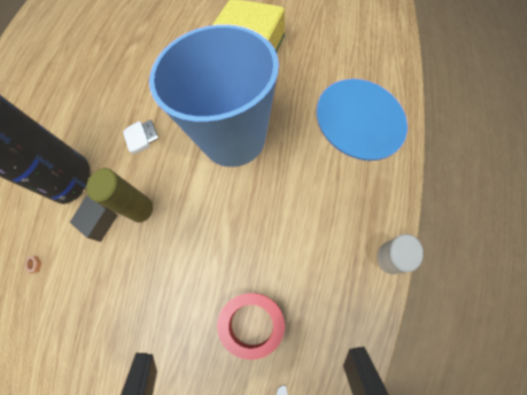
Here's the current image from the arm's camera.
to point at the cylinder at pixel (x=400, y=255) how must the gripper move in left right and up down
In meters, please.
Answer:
0.109 metres to the right, 0.006 metres up.
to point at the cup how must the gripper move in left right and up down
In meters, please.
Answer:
0.017 metres to the left, 0.108 metres up.
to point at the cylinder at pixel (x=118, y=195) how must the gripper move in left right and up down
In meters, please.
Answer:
0.084 metres to the left, 0.039 metres up.
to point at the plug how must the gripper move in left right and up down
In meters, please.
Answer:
0.089 metres to the left, 0.066 metres up.
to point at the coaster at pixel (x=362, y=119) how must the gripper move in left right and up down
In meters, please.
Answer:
0.108 metres to the right, 0.085 metres up.
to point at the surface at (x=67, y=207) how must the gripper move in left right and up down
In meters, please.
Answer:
0.168 metres to the left, 0.006 metres up.
